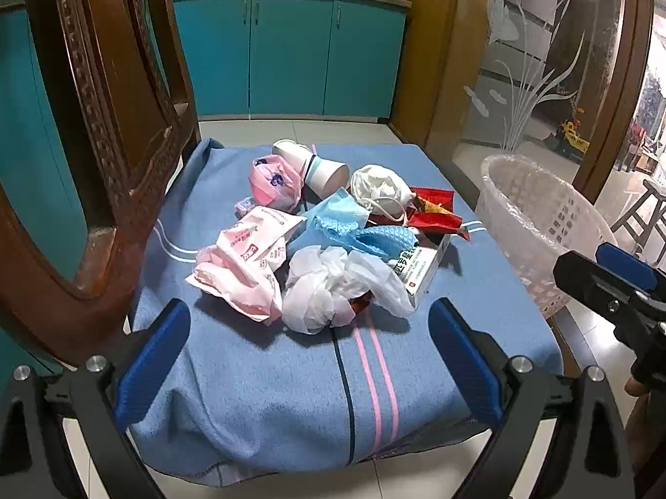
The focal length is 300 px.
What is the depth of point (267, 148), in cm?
48.9
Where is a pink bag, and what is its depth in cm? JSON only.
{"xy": [274, 180], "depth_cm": 33.6}
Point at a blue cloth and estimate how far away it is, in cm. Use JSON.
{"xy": [252, 397], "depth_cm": 19.4}
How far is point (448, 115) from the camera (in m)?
1.182
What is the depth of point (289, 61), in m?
1.458
